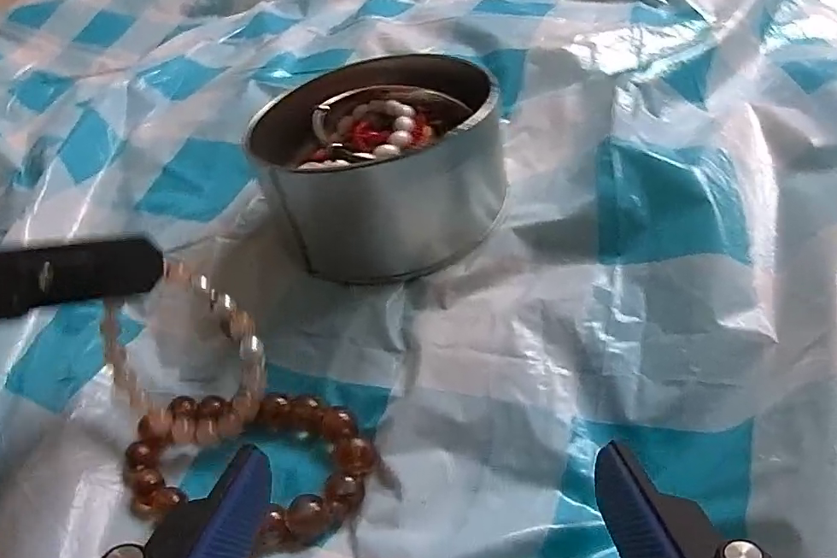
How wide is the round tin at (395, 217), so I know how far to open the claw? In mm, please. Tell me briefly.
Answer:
About 86 millimetres.
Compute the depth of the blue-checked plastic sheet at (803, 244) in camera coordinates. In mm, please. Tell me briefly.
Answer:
About 143 millimetres from the camera.
